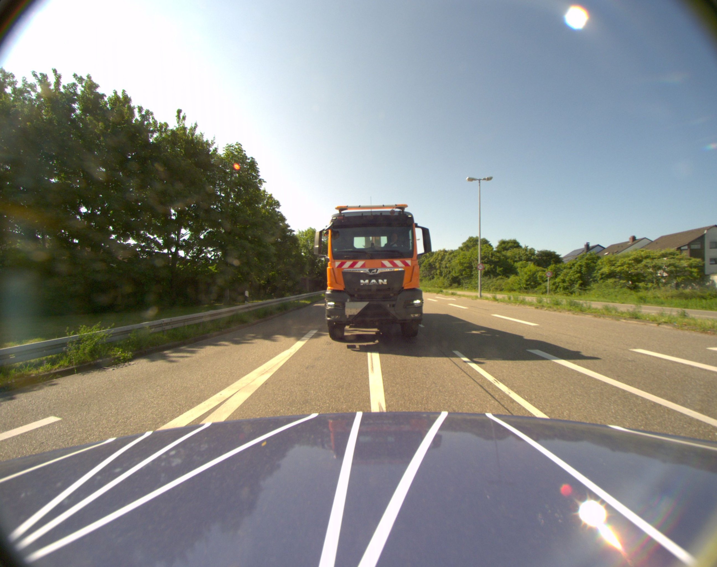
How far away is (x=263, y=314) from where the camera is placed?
38.0 ft

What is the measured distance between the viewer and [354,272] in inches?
228

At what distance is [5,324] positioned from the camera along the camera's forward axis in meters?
10.6

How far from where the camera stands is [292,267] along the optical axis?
27.0 meters

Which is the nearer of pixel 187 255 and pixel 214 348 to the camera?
pixel 214 348

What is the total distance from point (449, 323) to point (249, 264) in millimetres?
15502

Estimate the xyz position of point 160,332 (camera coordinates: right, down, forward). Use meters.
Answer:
(-5.55, 1.27, 7.00)

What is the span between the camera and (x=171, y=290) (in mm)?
17549

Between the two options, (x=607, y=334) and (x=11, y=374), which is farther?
(x=607, y=334)

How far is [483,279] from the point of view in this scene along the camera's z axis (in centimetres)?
4809

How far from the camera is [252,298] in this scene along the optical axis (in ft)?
76.8

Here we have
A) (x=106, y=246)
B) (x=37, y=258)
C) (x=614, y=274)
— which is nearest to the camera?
(x=37, y=258)

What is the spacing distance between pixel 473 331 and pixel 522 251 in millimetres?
57963

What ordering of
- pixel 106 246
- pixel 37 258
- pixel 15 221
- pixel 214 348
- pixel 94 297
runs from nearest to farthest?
pixel 214 348 < pixel 15 221 < pixel 37 258 < pixel 106 246 < pixel 94 297

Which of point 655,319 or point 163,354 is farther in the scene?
point 655,319

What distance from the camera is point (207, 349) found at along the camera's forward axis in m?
7.06

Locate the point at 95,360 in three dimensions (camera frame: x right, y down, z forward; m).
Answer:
(-5.76, 1.61, 5.49)

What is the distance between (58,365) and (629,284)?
41.0m

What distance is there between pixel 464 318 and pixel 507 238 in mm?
61872

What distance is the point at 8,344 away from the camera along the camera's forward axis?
699cm

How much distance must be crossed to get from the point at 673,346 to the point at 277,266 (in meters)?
25.8

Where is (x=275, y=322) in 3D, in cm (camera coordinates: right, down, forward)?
(-393, 170, 1178)

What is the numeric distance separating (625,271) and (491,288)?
66.7 ft
